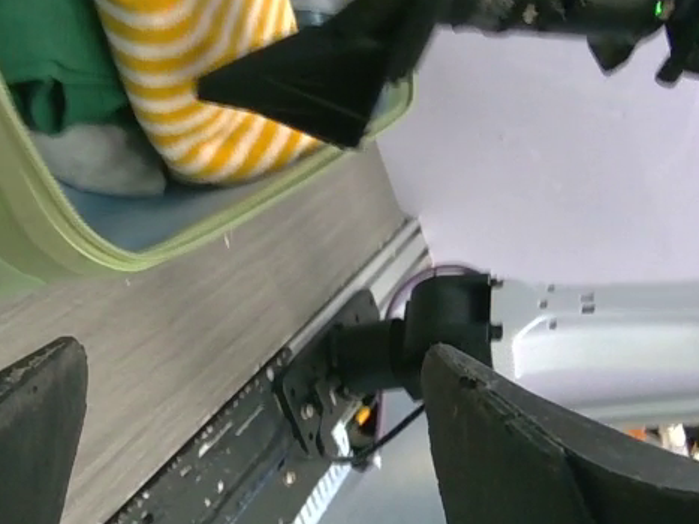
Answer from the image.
The spot at pixel 591,72 — depth?
Answer: 72 centimetres
the spot at pixel 568,80 or the spot at pixel 388,331 nearer to camera
Answer: the spot at pixel 388,331
how far apart the spot at pixel 523,330 and the spot at pixel 591,72
Answer: 37 centimetres
Which is closer to the camera if you compare the spot at pixel 211,431 and the spot at pixel 324,436?
Answer: the spot at pixel 211,431
